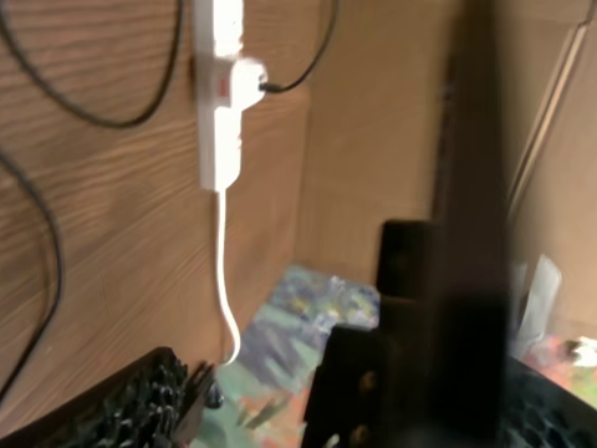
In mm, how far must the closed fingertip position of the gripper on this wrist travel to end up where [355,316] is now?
952

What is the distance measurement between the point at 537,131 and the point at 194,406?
2.350ft

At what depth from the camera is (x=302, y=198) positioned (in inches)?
35.94

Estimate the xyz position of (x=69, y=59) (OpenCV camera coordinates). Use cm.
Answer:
(-15.3, -11.1, 28.5)

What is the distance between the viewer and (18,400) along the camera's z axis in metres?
0.315

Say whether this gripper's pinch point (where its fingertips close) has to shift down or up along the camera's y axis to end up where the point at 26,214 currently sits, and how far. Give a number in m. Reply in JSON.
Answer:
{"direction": "up", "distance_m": 0.040}

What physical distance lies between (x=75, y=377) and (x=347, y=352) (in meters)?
0.287

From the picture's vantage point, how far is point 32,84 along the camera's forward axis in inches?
10.46

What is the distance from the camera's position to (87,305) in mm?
359

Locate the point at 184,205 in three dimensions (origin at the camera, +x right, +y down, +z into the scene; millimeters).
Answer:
(-126, -20, 466)

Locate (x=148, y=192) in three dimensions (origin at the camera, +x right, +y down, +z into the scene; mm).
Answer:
(-142, -30, 401)

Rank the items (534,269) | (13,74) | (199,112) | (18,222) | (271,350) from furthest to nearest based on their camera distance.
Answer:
(271,350), (534,269), (199,112), (18,222), (13,74)

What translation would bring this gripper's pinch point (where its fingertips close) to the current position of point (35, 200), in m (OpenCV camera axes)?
(-0.184, -0.049, 0.192)

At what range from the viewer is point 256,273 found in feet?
2.476

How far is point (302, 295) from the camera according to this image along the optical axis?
103.8 cm

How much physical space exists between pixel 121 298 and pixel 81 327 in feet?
0.154

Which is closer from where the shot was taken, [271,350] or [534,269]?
[534,269]

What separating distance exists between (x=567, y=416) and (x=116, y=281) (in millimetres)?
390

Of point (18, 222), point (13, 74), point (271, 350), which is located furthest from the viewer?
point (271, 350)

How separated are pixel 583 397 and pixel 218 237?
940mm

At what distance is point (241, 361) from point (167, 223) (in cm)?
81.4

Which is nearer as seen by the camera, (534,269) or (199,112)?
(199,112)

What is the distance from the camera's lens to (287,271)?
1.007 meters

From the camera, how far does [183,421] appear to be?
529 millimetres

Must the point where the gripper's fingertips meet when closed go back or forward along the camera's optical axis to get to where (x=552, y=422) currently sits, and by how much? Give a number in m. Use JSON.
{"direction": "back", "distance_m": 0.032}

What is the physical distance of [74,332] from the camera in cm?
35.3

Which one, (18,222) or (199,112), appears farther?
(199,112)
